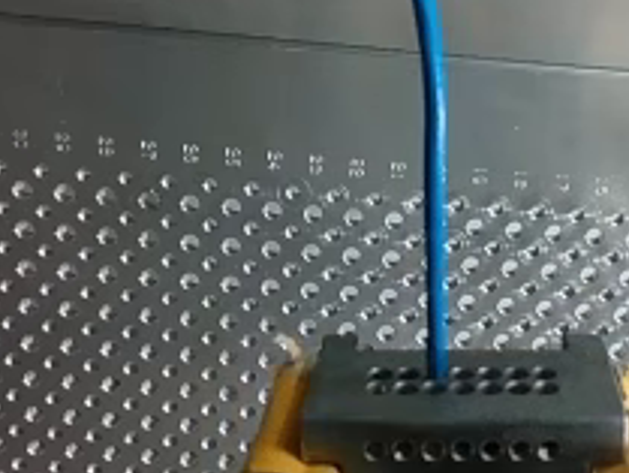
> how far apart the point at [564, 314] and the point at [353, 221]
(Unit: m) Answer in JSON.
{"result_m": 0.117}
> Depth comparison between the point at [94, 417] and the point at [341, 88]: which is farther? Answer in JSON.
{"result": "point at [94, 417]"}
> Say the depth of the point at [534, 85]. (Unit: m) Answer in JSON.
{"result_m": 0.418}
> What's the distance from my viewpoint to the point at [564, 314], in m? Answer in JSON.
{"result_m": 0.447}
